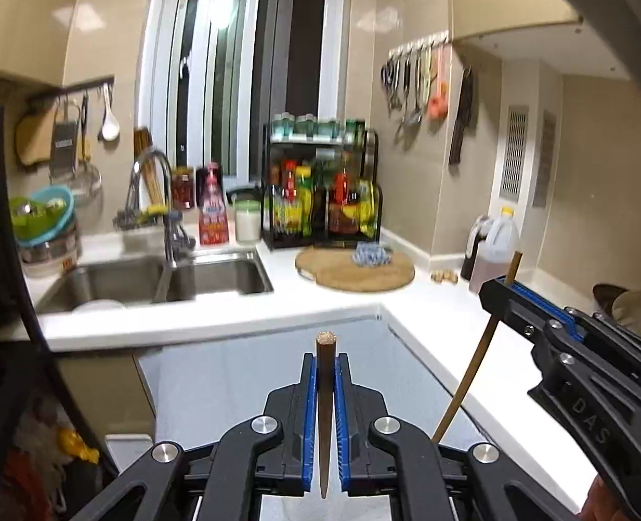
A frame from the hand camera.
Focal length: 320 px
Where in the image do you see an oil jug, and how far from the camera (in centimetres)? (x=495, y=250), 75.1 centimeters
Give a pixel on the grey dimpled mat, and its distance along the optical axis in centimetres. I can't answer that: there isn't a grey dimpled mat in the photo.
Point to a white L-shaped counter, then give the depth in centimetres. (x=336, y=302), 73.5 centimeters
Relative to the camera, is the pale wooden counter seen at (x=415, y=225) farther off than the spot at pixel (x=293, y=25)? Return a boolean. I don't see any pale wooden counter in this image.
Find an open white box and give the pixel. The camera can't see the open white box from here.
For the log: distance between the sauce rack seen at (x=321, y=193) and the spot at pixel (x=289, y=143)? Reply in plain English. Close to 21.7 centimeters.
